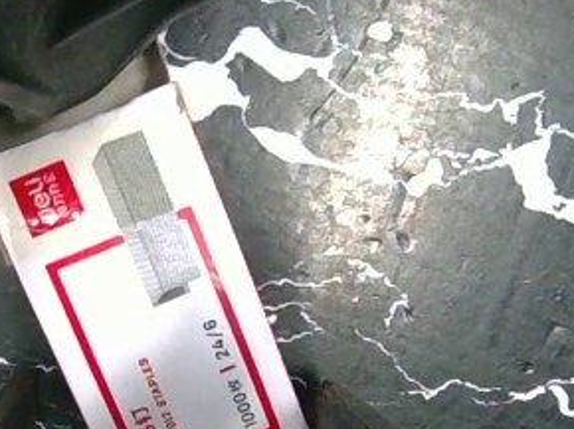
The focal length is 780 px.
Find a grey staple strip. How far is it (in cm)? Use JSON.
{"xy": [159, 244], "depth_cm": 13.3}
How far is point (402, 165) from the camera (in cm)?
14.7
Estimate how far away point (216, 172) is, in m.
0.146
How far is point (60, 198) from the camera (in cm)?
13.1
